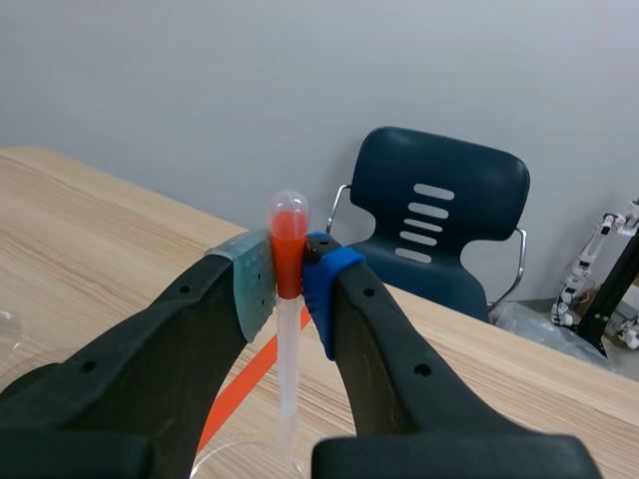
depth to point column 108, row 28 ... 84 centimeters
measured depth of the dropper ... 13 centimeters
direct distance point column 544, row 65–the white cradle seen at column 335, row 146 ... Not in the image
